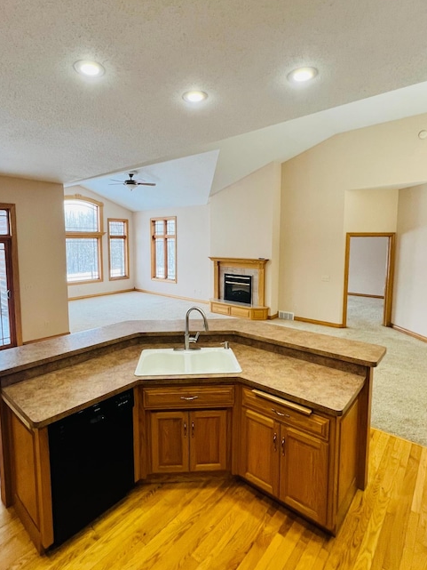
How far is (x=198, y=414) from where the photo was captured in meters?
2.29

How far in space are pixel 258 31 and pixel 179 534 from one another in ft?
9.54

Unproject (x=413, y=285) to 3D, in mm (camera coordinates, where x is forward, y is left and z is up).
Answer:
(6327, -3822, 11)

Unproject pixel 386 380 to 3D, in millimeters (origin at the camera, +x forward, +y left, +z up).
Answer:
(4366, -2261, -1232)

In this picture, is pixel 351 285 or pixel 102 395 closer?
pixel 102 395

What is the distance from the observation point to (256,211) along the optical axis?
736 cm

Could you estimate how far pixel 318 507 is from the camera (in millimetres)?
2034

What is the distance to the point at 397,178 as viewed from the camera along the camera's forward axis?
5.95 meters

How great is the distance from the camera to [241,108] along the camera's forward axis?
248 centimetres

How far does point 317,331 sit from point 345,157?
3579 mm

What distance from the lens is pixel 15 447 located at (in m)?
2.06

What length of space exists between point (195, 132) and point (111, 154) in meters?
1.27

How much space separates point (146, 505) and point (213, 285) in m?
6.35

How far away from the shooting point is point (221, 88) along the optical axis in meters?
2.13

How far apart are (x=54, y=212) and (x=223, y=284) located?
14.3 ft

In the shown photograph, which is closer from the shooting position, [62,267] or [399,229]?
[62,267]

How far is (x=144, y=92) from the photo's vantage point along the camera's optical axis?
7.09 feet

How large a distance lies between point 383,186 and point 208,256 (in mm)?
4597

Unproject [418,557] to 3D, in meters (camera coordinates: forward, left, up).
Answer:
(1.99, -1.18, -1.57)

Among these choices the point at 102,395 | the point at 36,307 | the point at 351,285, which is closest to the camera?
the point at 102,395

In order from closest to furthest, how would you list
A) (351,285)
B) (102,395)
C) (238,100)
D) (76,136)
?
(102,395) < (238,100) < (76,136) < (351,285)

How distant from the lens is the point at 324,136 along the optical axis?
652 cm

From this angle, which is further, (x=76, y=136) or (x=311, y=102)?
(x=76, y=136)
